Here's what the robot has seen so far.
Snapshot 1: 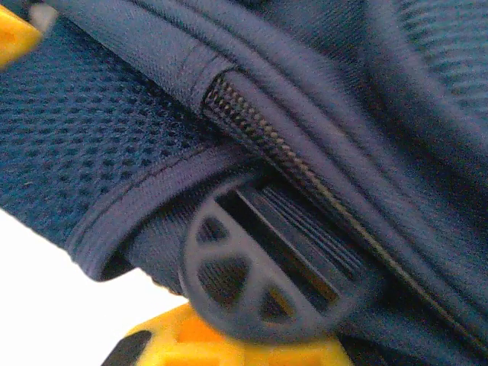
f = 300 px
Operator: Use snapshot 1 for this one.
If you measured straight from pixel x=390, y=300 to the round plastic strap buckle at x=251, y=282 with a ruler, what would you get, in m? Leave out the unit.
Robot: 0.036
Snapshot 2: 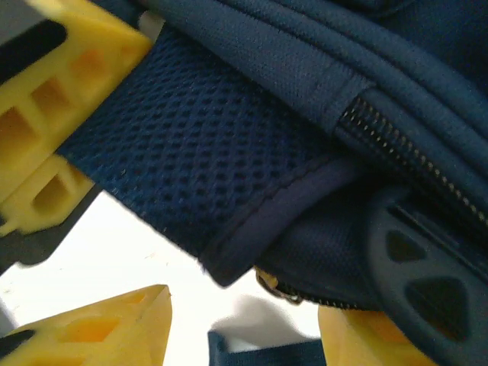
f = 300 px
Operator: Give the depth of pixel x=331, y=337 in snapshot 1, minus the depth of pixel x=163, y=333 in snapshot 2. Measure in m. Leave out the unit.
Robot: -0.025
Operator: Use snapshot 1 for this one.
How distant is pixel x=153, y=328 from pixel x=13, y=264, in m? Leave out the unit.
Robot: 0.196
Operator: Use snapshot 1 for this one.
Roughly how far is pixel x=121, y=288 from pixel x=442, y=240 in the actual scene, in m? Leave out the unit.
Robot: 0.154
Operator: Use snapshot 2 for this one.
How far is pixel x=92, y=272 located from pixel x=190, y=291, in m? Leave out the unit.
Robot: 0.102
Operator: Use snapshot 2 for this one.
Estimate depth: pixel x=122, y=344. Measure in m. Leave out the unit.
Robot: 0.061
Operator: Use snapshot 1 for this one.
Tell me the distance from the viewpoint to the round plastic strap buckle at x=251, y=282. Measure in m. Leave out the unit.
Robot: 0.064
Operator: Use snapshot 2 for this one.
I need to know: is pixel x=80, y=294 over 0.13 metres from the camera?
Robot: Yes.
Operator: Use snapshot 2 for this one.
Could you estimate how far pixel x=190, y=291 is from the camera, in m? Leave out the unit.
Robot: 0.185
